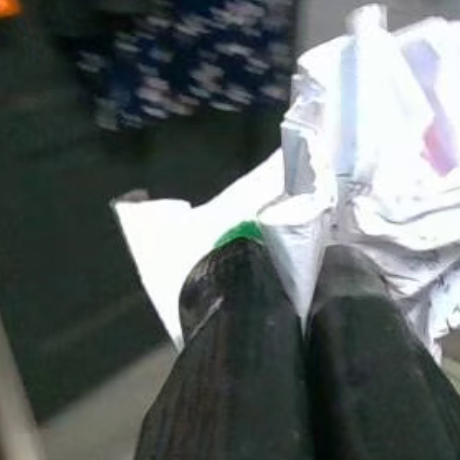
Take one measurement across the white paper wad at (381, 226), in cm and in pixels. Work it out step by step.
Real span ≈ 4.7 cm
Opposite edges: (290, 111), (459, 324)
Span in pixels = √((459 - 290)² + (324 - 111)²) = 272 px
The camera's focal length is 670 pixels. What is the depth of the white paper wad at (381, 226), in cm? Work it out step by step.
Distance = focal length × real span / span in pixels = 670 × 4.7 / 272 = 11.6 cm
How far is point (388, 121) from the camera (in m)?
0.11
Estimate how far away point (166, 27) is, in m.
1.01
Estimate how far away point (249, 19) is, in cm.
108.3
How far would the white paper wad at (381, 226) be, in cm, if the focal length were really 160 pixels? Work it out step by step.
Distance = focal length × real span / span in pixels = 160 × 4.7 / 272 = 2.8 cm
